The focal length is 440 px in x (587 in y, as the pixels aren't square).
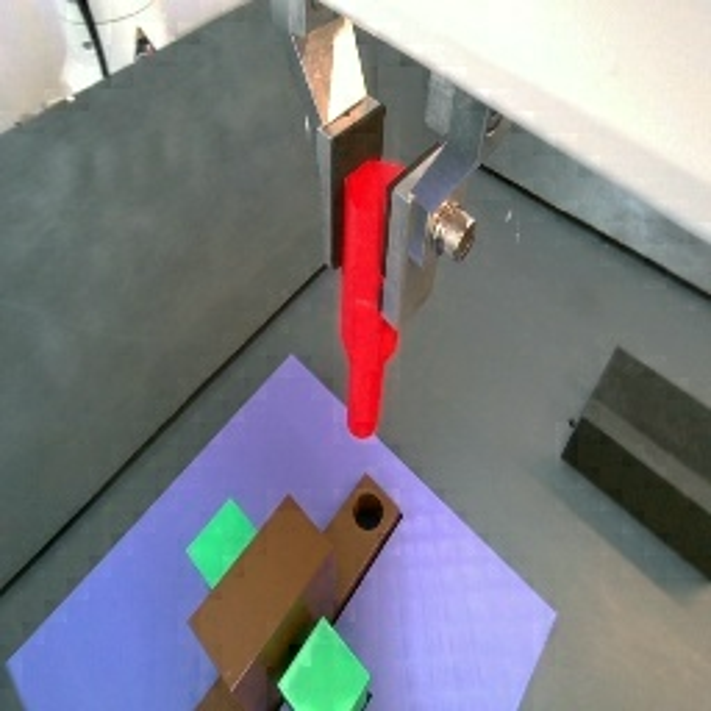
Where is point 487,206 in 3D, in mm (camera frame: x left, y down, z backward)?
(-172, -140, -532)

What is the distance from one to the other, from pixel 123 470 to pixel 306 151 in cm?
29.6

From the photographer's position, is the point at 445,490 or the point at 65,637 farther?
the point at 445,490

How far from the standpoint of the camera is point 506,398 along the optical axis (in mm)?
398

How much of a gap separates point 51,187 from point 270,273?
0.189 meters

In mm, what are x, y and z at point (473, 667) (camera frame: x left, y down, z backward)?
(-72, 132, -245)

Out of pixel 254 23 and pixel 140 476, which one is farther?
pixel 254 23

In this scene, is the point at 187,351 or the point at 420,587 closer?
the point at 420,587

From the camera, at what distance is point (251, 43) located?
43.1cm

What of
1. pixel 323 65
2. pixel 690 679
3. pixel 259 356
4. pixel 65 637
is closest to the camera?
pixel 323 65

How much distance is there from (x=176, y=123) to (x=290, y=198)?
119 mm

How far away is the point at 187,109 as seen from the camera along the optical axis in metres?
0.396

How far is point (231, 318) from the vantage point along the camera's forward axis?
417mm

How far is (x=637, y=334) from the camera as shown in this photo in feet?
1.413

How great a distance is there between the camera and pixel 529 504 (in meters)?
0.348

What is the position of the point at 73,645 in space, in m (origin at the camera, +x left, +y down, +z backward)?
(0.161, 0.127, -0.253)

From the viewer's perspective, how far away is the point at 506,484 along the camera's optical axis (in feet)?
1.170

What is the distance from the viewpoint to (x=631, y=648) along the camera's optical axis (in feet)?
0.973

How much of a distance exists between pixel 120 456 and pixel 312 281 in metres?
0.225

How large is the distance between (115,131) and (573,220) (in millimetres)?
491

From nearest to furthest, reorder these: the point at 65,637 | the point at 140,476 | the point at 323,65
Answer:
the point at 323,65 < the point at 65,637 < the point at 140,476

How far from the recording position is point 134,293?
37.0cm

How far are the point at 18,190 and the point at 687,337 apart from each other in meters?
0.602
